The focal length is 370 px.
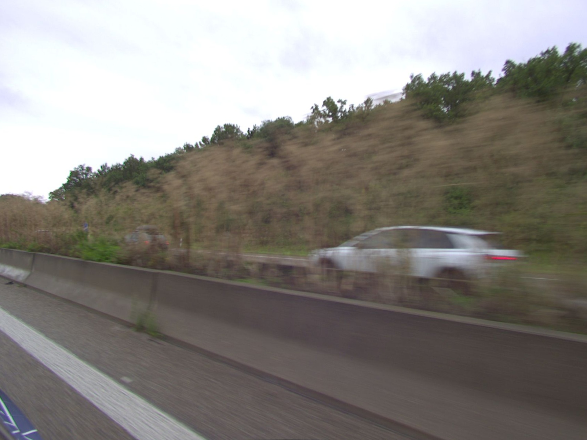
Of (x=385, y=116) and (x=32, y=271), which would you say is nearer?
(x=385, y=116)

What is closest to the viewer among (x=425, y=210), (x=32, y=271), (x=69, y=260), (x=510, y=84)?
(x=510, y=84)

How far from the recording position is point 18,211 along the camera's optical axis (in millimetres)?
11649

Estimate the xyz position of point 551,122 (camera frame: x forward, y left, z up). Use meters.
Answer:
(2.47, -1.74, 0.64)

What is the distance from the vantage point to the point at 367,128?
3945mm

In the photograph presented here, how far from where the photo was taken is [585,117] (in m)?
2.48

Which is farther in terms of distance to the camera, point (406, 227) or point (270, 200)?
point (270, 200)

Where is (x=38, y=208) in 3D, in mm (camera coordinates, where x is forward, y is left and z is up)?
(11823, 8273, 374)

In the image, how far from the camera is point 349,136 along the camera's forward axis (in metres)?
3.87

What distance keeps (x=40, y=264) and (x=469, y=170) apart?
939 cm

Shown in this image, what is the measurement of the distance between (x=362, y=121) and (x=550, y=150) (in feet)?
4.74

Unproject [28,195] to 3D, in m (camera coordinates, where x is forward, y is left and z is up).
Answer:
(13.00, 9.48, 0.87)

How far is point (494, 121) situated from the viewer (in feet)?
10.4

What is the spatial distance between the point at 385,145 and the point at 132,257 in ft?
17.7

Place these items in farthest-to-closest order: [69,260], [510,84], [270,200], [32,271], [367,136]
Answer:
[32,271]
[69,260]
[270,200]
[367,136]
[510,84]

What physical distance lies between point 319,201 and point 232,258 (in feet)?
7.49

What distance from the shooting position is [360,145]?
3.81m

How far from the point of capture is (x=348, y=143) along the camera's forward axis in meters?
3.89

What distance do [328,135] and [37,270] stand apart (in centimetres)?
840

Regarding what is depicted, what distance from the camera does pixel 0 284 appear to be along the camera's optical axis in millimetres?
9511

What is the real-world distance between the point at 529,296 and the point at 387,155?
1.60m

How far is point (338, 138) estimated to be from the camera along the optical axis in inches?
165
